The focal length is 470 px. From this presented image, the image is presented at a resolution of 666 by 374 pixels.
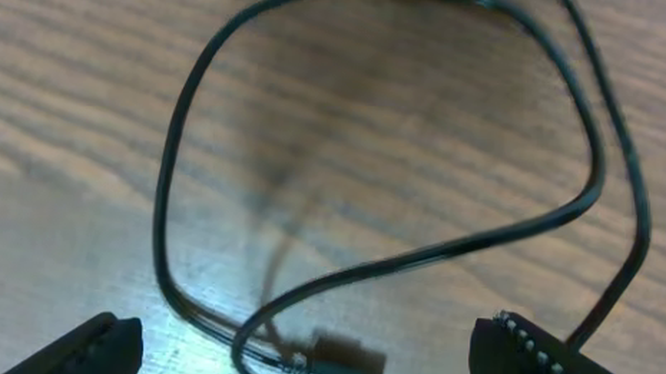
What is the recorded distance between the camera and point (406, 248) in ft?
0.64

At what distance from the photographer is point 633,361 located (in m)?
0.20

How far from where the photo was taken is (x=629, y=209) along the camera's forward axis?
0.20 metres

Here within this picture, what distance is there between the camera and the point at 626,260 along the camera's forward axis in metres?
0.20

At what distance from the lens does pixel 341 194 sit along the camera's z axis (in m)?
0.19

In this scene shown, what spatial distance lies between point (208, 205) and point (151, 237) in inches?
1.07

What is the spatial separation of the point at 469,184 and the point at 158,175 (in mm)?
128

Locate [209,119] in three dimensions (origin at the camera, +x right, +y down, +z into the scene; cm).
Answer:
(-5.1, -2.8, 18.8)

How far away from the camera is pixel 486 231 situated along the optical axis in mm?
198

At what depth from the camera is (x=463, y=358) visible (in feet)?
0.66

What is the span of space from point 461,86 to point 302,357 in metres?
0.13

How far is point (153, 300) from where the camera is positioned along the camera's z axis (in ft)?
0.62

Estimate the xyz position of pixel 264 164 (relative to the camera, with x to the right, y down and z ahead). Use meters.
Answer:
(-0.028, -0.009, 0.190)

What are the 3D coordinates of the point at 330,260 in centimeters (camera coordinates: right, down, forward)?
(-0.1, 3.0, 19.4)

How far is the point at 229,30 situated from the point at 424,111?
0.09 meters

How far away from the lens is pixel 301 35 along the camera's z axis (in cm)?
18.8

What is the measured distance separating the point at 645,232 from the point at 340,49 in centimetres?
15.0

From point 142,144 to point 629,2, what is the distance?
210 mm
